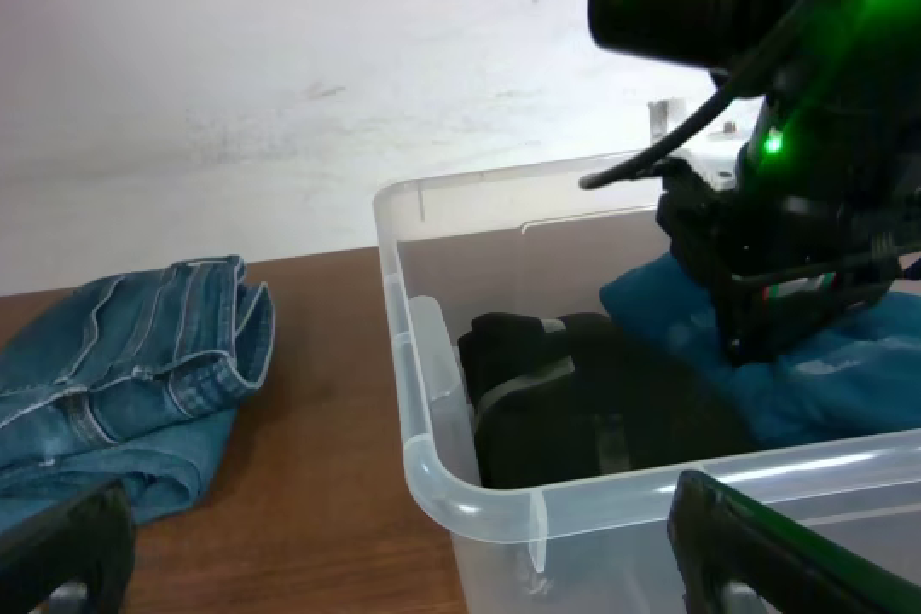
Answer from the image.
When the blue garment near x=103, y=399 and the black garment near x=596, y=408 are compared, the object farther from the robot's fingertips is the blue garment.
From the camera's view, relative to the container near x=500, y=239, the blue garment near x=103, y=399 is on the left.
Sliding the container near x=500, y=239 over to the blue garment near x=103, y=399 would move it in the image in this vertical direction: down.
